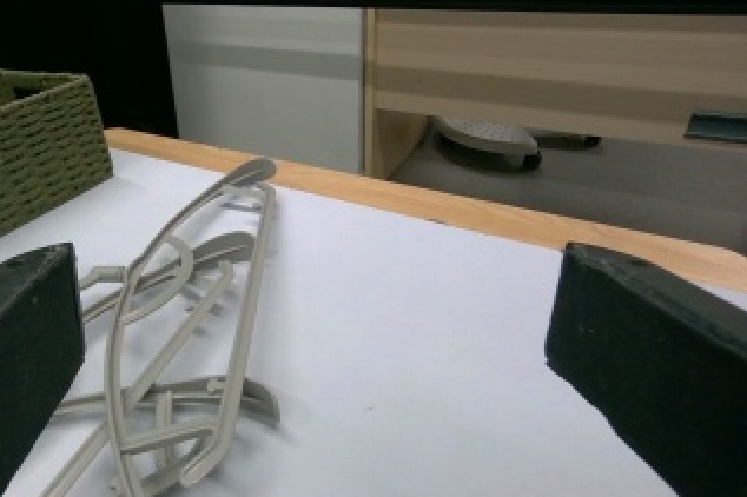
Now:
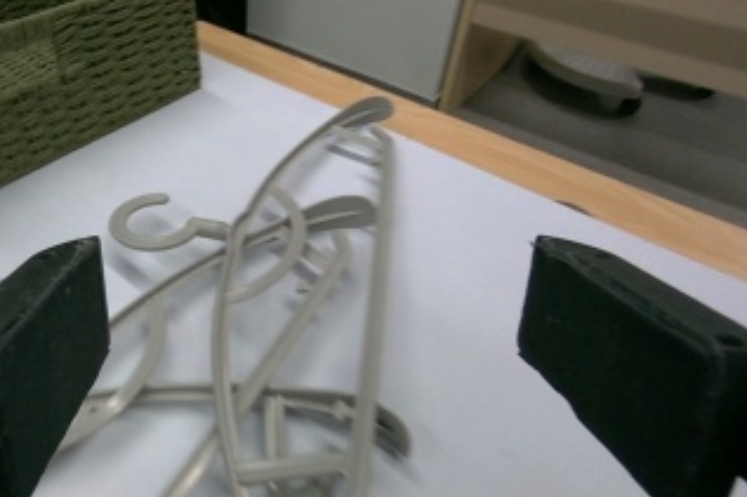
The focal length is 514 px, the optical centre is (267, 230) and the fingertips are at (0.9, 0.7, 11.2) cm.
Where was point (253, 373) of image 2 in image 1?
[141, 376]
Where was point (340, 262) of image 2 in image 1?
[222, 284]
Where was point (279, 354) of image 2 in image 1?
[164, 359]
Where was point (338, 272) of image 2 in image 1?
[219, 291]
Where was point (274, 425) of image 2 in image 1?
[162, 416]
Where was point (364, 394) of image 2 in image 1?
[233, 370]
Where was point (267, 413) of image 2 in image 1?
[157, 409]
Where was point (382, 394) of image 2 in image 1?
[255, 373]
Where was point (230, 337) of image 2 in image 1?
[122, 352]
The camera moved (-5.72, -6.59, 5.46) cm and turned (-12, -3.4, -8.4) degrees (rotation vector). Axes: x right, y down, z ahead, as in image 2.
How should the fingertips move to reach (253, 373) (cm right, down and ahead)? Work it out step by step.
In image 1: (141, 376)
Lens distortion: small
Corrected for the turn = (141, 376) rotated by (12, 3.4, 8.4) degrees = (165, 247)
Parallax in y = 247 - 373 = -126 px
Pixels from centre = 247 - 230 = 17 px
Depth = (focal length · move down - pixels from centre · move ahead) / parallax = (514 · (-6.59) - 17 · 5.46) / (-126) = (-3387.26 - 92.82) / (-126) = -3480.08 / (-126) = 27.6 cm
Right of the camera = (x - centre x) · depth / focal length = (253 - 267) · 27.6 / 514 = -0.8 cm
Down from the camera = (y - centre y) · depth / focal length = (373 - 230) · 27.6 / 514 = 7.7 cm
Offset = (right, down, depth) - fingertips = (-0.8, 7.7, 27.6) - (0.9, 0.7, 11.2) = (-1.7, 7.0, 16.4) cm
Between the fingers? no
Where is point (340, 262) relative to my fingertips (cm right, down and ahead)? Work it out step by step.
In image 1: (222, 284)
Lens distortion: small
Corrected for the turn = (222, 284) rotated by (12, 3.4, 8.4) degrees = (253, 171)
Parallax in y = 171 - 262 = -91 px
Pixels from centre = 171 - 230 = -59 px
Depth = (focal length · move down - pixels from centre · move ahead) / parallax = (514 · (-6.59) - (-59) · 5.46) / (-91) = (-3387.26 - (-322.14)) / (-91) = -3065.12 / (-91) = 33.7 cm
Right of the camera = (x - centre x) · depth / focal length = (340 - 267) · 33.7 / 514 = 4.8 cm
Down from the camera = (y - centre y) · depth / focal length = (262 - 230) · 33.7 / 514 = 2.1 cm
Offset = (right, down, depth) - fingertips = (4.8, 2.1, 33.7) - (0.9, 0.7, 11.2) = (3.9, 1.4, 22.5) cm
Between the fingers? no
